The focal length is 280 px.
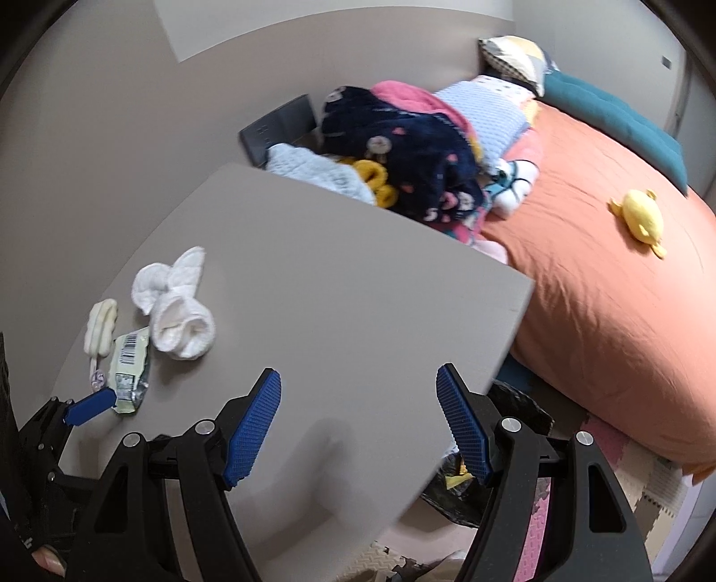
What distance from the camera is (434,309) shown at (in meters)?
0.215

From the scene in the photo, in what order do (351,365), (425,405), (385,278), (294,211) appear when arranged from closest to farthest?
(425,405) < (351,365) < (385,278) < (294,211)

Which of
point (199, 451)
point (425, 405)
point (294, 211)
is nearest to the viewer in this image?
point (199, 451)

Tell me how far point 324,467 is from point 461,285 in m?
0.180

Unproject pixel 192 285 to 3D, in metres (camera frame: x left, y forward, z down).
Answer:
(0.175, 0.252, -0.016)

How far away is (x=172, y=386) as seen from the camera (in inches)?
8.44

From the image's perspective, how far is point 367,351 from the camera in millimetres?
207

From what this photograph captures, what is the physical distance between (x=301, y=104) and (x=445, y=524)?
1.197 metres

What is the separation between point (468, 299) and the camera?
0.702 feet

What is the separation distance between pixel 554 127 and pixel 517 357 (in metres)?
1.037

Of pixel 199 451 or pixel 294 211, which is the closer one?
pixel 199 451

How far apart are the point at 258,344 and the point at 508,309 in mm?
213

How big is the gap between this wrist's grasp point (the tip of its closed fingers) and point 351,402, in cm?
7.1

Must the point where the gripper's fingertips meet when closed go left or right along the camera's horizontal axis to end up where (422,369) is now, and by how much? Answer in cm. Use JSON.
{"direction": "right", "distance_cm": 4.6}

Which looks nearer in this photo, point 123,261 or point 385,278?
point 385,278

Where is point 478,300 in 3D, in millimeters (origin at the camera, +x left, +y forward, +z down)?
(-99, 212, -1)

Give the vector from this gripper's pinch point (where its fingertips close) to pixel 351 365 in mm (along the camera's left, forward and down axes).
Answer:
(6, 74, 12)

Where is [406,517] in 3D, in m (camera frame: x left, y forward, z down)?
(-0.155, 0.669, 0.695)

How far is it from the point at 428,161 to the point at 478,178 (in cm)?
28.4

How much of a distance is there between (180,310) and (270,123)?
1.378ft

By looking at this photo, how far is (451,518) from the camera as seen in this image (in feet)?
1.588

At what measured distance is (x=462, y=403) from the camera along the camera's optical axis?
0.089 meters

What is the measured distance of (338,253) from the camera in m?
0.257

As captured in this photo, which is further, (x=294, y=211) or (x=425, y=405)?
(x=294, y=211)

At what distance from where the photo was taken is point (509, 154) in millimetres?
588

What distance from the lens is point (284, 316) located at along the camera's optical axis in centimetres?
23.3

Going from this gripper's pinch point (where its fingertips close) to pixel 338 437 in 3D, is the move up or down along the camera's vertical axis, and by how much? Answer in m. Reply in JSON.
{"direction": "down", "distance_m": 0.061}
